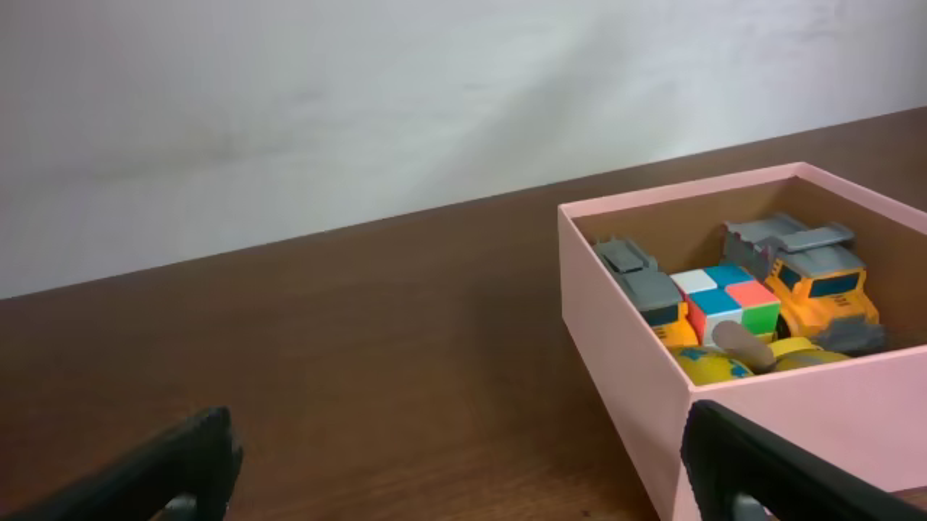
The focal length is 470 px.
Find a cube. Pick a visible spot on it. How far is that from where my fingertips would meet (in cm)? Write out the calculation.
Where the fingertips would meet: pixel (460, 427), depth ~ 9.5 cm
Cube: pixel (751, 295), depth ~ 30.5 cm
Forward = object depth - fingertip depth = 30.5 - 9.5 = 21.0 cm
Right of the fingertips ~ 18.8 cm
Down from the fingertips ~ -1.1 cm
Total distance = sqrt(forward**2 + right**2 + down**2) = sqrt(21.0**2 + 18.8**2 + (-1.1)**2) = 28.2 cm
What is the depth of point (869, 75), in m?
0.654
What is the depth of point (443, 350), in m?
0.381
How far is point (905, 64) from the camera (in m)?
0.655
